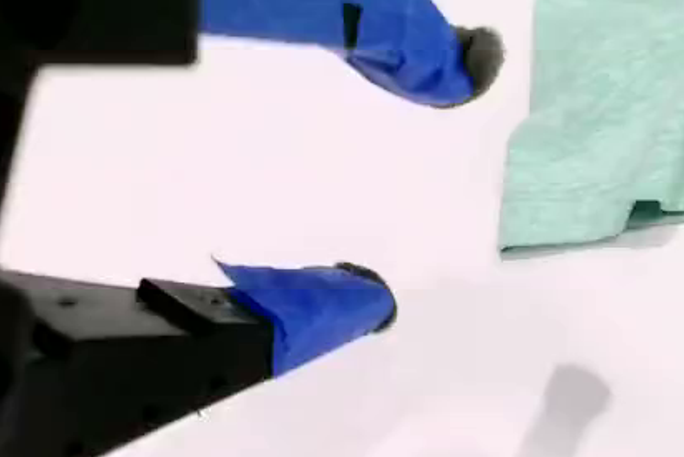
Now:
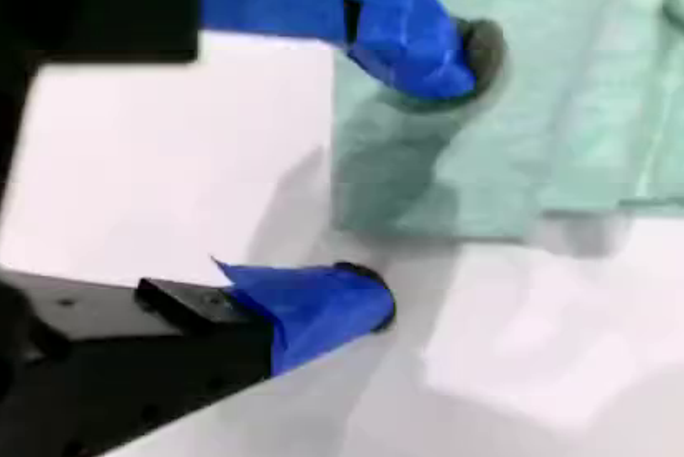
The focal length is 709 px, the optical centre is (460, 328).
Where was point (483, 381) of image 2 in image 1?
[570, 328]
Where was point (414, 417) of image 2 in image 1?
[523, 357]
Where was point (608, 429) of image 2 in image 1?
[647, 341]
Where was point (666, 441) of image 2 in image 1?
[681, 341]
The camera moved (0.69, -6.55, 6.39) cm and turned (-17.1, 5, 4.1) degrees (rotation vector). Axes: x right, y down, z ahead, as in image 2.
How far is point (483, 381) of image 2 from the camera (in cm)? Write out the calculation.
Same point in image 1: (570, 328)
Lens distortion: small
With the camera's turn undone = (570, 328) rotated by (17.1, -5, -4.1) degrees = (503, 105)
Shift in y = 105 - 381 = -276 px
Pixels from centre = 105 - 328 = -223 px
Depth = (focal length × move down - pixels from centre × move ahead) / shift = (709 × (-6.55) - (-223) × 6.39) / (-276) = (-4643.95 - (-1424.97)) / (-276) = -3218.98 / (-276) = 11.7 cm
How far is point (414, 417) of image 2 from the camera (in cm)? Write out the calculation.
Same point in image 1: (523, 357)
Lens distortion: too large to triangulate
Depth ≈ 12.2 cm
